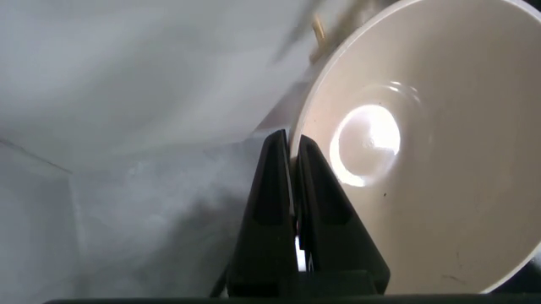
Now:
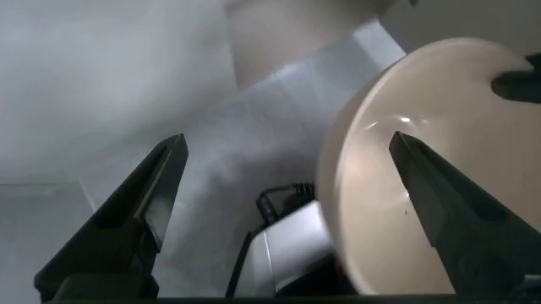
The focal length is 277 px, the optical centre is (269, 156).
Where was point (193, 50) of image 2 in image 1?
[251, 103]
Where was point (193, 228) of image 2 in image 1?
[168, 245]
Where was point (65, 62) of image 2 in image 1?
[188, 92]
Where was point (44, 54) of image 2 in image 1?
[185, 86]
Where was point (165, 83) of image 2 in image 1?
[217, 118]
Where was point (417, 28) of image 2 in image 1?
hidden
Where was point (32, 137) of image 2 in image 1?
[110, 131]
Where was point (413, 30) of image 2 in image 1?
hidden
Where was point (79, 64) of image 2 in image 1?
[192, 95]
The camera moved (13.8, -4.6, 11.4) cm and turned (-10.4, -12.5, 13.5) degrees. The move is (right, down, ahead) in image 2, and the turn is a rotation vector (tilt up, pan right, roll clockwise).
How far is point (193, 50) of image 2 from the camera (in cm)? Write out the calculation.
Match in image 1: (251, 103)
Lens distortion: small
With the camera's turn undone = (251, 103) rotated by (10.4, 12.5, -13.5) degrees = (293, 47)
Parallax in x = 293 - 193 = 100 px
Pixels from centre = 293 - 269 = 24 px
Depth = (focal length · move right - pixels from centre · move ahead) / parallax = (277 · 13.8 - 24 · 11.4) / 100 = (3822.6 - 273.6) / 100 = 3549 / 100 = 35.5 cm
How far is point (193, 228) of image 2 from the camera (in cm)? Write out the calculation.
Match in image 1: (168, 245)
Lens distortion: small
With the camera's turn undone = (168, 245) rotated by (10.4, 12.5, -13.5) degrees = (250, 202)
Parallax in x = 250 - 193 = 57 px
Pixels from centre = 250 - 269 = -19 px
Depth = (focal length · move right - pixels from centre · move ahead) / parallax = (277 · 13.8 - (-19) · 11.4) / 57 = (3822.6 - (-216.6)) / 57 = 4039.2 / 57 = 70.9 cm
